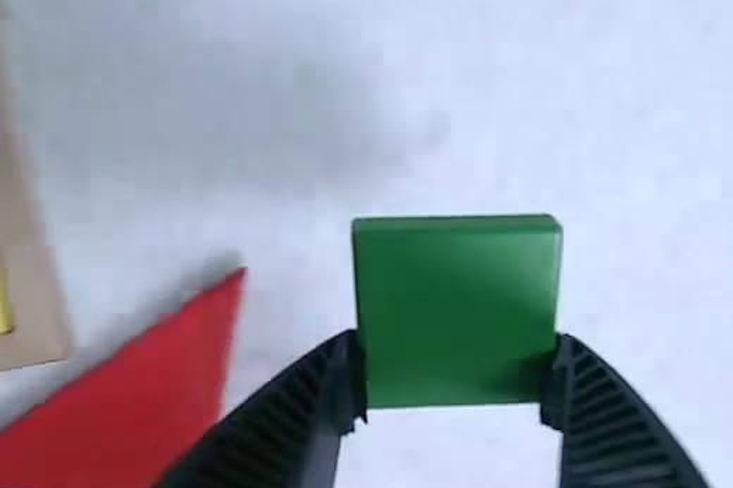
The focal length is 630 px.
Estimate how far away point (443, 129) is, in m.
0.172
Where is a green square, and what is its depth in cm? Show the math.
Location: (456, 308)
Edge pixels: (358, 313), (554, 310)
Size in pixels = √((554 − 358)² + (313 − 310)²) = 196 px
Real size ≈ 3.7 cm
Distance from the camera = focal length × real size / size in pixels = 630 × 3.7 / 196 = 11.9 cm
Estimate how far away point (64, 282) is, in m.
0.165
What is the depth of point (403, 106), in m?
0.169
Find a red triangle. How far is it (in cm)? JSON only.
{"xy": [126, 381], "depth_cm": 16.1}
